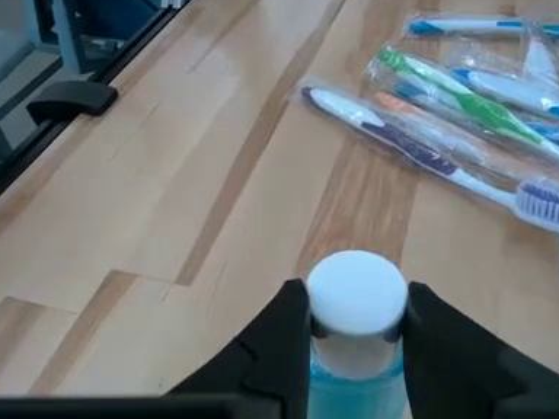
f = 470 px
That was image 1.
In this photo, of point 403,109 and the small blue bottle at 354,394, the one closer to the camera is the small blue bottle at 354,394.
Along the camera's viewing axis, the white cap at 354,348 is 4.0 in out.
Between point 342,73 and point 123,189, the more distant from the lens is point 342,73.
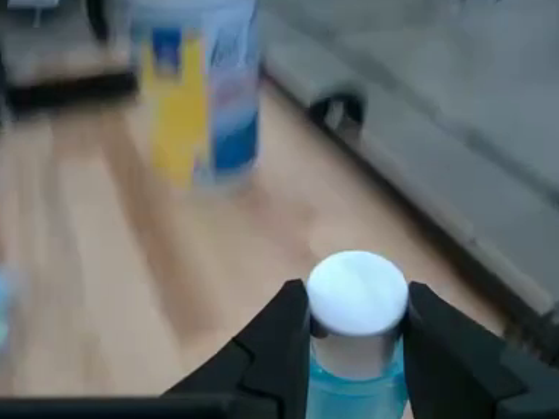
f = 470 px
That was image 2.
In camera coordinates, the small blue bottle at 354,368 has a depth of 4.2 in.
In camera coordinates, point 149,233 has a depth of 16.3 in.
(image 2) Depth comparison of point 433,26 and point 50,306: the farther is point 433,26.
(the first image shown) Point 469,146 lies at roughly 9.3 in from the camera.
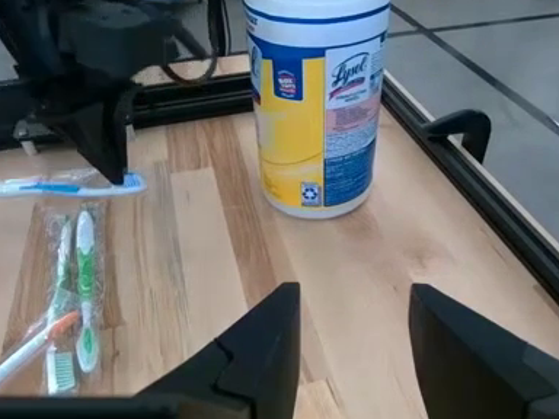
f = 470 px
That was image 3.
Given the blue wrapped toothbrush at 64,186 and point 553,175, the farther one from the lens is point 553,175.
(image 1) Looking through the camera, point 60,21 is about 49.8 in away.
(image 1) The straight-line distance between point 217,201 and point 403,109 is 4.7 in.
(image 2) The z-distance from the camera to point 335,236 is 16.4 in.
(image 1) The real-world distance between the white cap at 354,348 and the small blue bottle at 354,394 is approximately 0.8 in.
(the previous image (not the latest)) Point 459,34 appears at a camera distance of 127.2 in.
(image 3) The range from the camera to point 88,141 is 14.5 in.
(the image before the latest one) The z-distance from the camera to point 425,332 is 3.1 in.
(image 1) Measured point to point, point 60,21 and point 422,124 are 50.2 in apart.
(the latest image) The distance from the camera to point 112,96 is 14.4 in.
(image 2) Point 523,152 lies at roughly 82.7 in from the camera.
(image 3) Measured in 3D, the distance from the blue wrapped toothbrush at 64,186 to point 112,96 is 6.1 in.
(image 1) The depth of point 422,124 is 10.0 in.
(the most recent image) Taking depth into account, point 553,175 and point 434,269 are 69.8 in apart.
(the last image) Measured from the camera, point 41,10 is 12.5 in away.
